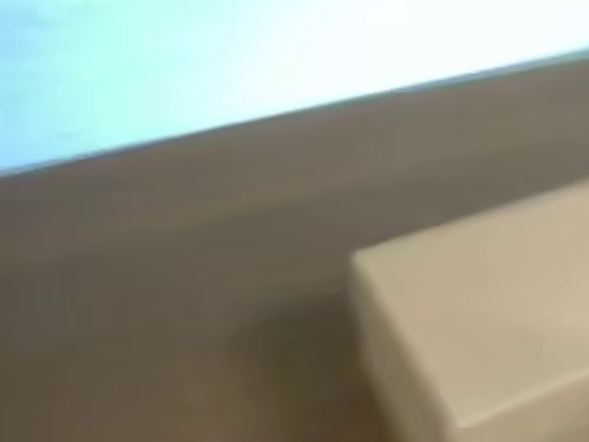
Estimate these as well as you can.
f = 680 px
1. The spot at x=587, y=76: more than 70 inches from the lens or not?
nope
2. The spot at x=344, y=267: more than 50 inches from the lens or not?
nope
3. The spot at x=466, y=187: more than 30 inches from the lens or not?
nope
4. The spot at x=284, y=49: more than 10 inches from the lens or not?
yep
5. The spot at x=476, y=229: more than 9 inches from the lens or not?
yep
